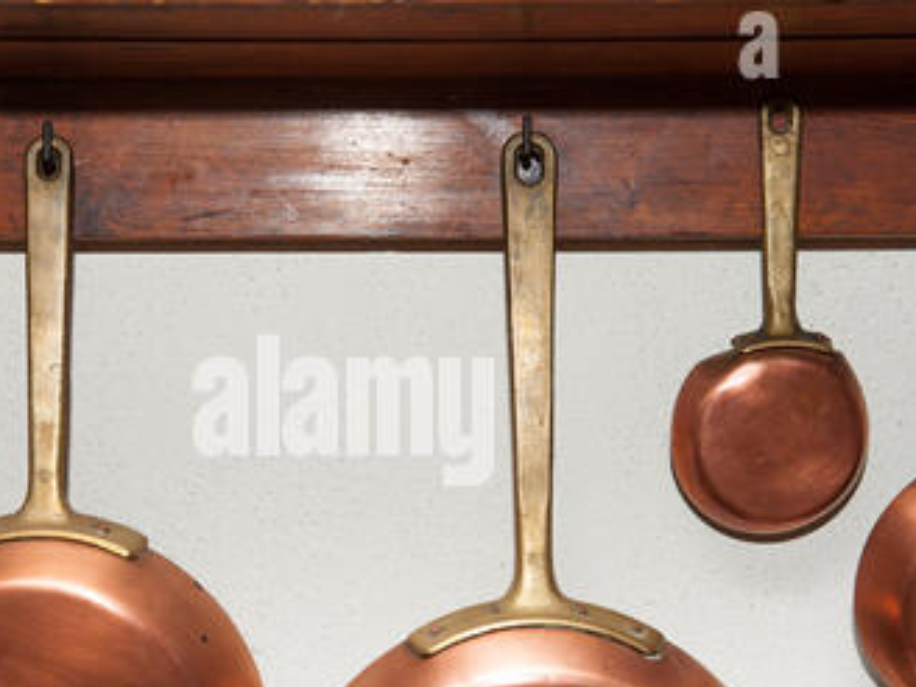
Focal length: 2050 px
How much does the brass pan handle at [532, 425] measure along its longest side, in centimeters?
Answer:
21.1
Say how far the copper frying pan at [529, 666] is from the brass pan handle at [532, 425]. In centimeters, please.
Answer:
10.2
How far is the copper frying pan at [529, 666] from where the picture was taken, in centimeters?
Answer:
86.3
